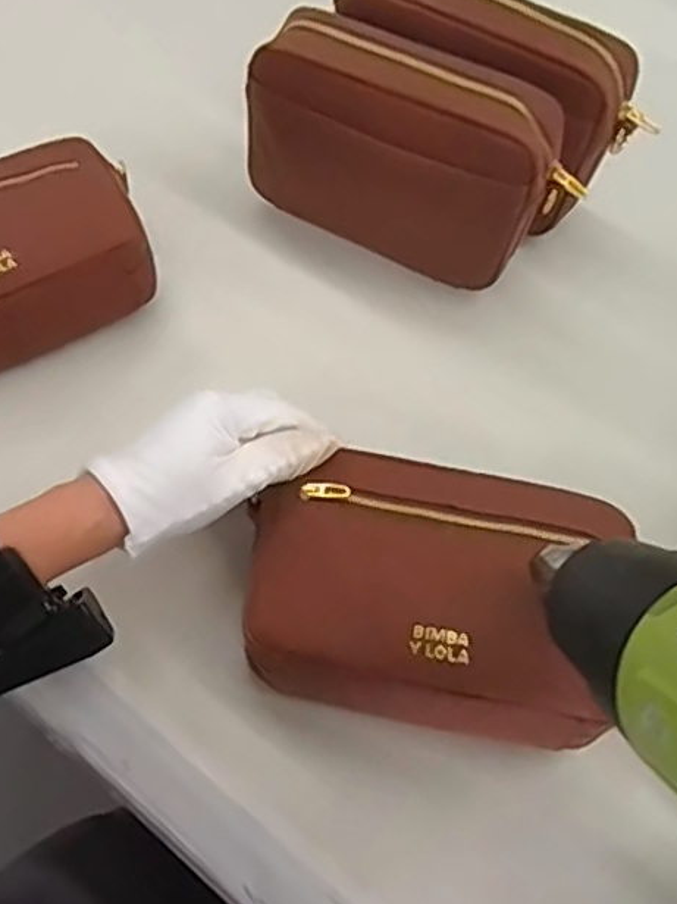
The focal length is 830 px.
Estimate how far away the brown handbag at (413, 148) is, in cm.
52.6
